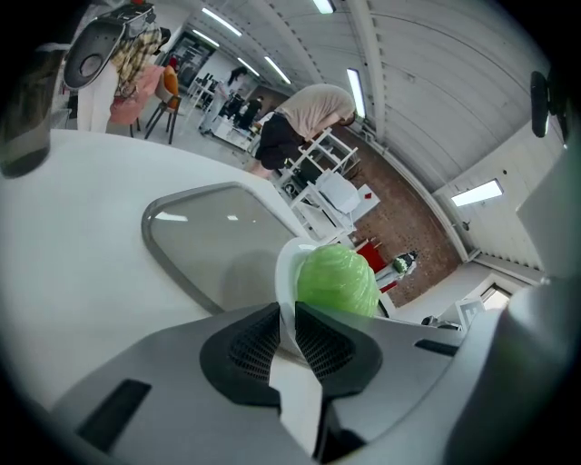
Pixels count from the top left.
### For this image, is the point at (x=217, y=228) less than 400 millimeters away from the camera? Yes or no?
Yes.

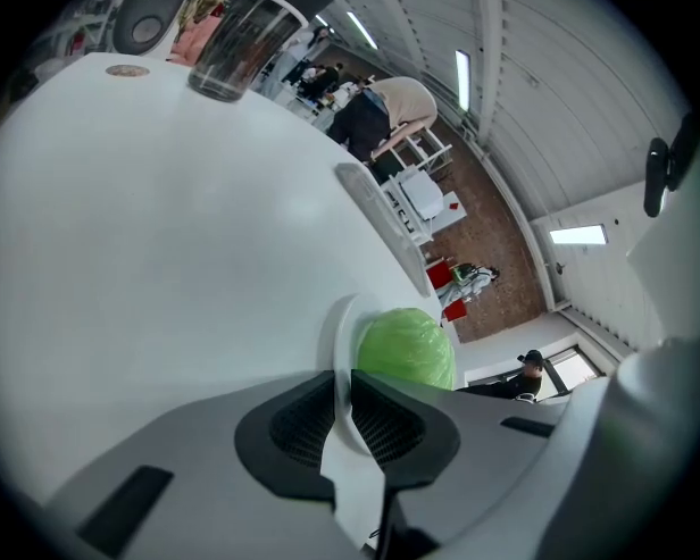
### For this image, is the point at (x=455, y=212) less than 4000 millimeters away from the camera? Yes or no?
Yes.

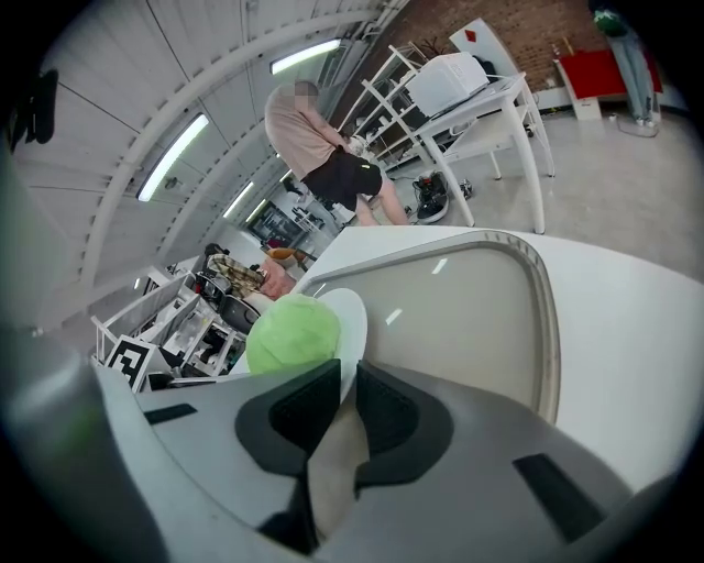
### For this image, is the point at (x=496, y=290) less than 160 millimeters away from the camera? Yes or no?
Yes.

